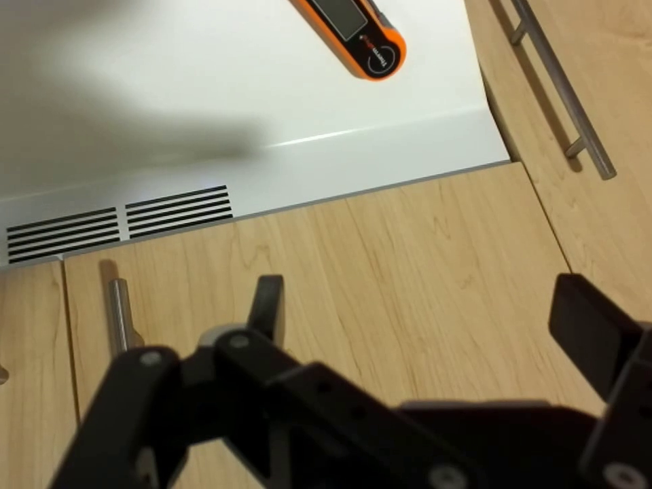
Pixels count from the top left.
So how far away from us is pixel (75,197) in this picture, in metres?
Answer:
~0.390 m
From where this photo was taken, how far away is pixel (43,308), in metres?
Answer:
~0.351 m
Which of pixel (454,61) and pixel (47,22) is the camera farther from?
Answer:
Pixel (454,61)
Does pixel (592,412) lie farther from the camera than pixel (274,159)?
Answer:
No
